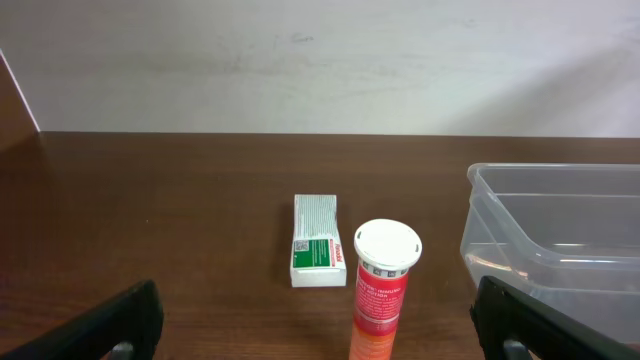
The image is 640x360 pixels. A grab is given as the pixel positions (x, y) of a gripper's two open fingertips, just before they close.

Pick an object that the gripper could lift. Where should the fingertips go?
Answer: [[284, 243], [346, 241]]

